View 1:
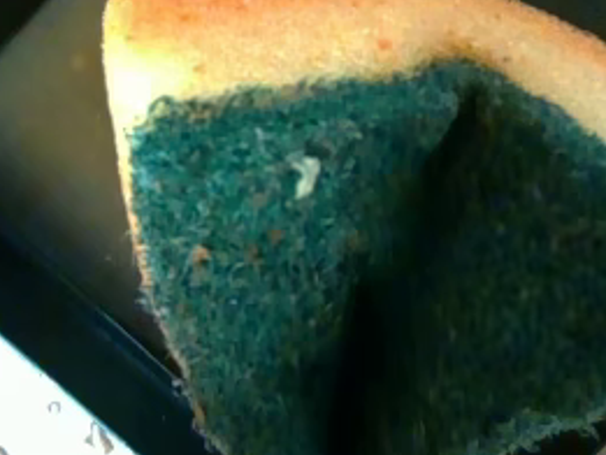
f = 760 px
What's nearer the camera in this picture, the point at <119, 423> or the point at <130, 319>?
The point at <119, 423>
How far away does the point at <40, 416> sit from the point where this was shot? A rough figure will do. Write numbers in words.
Two hundred twenty-four millimetres
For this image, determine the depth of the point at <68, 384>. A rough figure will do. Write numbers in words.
One hundred seventy-nine millimetres
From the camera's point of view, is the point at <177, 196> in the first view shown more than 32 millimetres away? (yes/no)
Yes
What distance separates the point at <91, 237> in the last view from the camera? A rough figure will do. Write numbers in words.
Two hundred twelve millimetres
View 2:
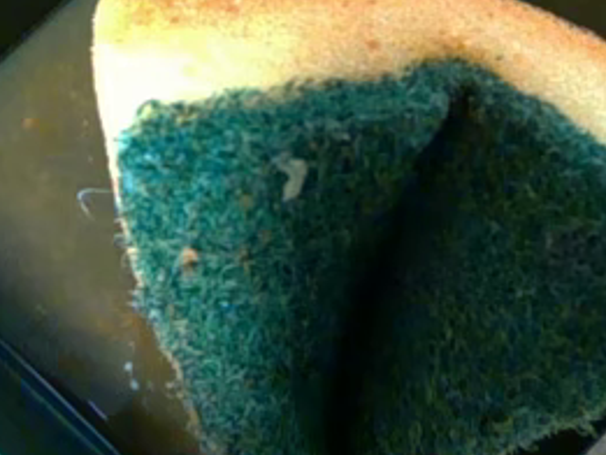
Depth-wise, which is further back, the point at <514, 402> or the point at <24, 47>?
The point at <24, 47>
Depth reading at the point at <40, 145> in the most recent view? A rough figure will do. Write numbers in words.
Two hundred eight millimetres
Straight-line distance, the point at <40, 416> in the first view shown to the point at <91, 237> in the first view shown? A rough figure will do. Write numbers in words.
Fifty-six millimetres
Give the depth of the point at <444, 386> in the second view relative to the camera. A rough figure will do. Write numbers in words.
Sixty-five millimetres
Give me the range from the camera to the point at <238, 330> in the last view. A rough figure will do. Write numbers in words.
Sixty-two millimetres
